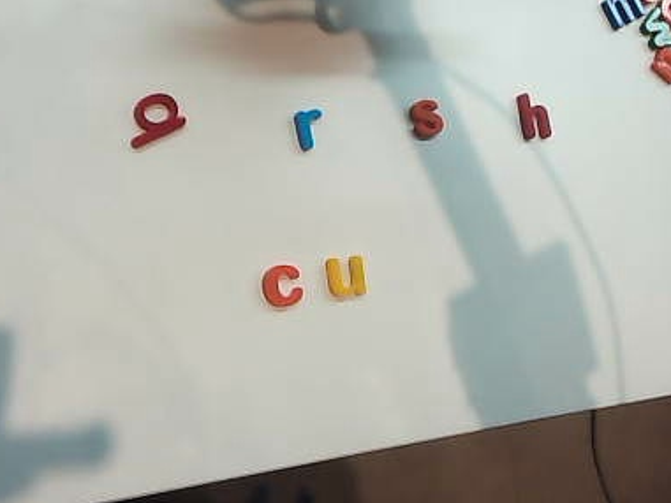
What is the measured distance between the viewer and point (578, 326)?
1.758 ft

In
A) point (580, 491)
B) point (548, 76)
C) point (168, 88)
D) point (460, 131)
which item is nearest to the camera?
point (168, 88)

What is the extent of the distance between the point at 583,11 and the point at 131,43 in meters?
0.33

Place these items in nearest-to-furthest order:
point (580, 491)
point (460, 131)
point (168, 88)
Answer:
1. point (168, 88)
2. point (460, 131)
3. point (580, 491)

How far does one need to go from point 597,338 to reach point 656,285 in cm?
6.7

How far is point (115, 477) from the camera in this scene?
1.346 feet

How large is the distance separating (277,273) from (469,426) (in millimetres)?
153

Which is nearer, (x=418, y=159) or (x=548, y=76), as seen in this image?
(x=418, y=159)

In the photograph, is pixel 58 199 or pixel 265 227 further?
pixel 265 227

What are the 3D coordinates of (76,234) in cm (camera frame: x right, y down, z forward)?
(-13.3, -0.9, 41.5)

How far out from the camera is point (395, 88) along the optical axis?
50.2cm

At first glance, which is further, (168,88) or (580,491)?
(580,491)

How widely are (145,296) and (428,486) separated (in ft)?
3.24

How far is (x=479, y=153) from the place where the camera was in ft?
1.71

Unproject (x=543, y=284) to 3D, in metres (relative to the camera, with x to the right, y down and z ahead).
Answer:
(0.138, 0.022, 0.529)

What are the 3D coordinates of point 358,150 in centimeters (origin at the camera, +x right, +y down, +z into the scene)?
(1.4, -6.2, 48.6)

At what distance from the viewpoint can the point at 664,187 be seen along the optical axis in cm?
58.5

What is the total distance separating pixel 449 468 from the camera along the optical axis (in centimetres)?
133.2

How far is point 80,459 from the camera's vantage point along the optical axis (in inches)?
15.92

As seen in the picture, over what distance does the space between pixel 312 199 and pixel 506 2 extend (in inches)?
8.27

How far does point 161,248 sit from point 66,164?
6.5cm

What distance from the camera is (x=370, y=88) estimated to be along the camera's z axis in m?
0.49

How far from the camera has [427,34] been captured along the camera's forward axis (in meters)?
0.52
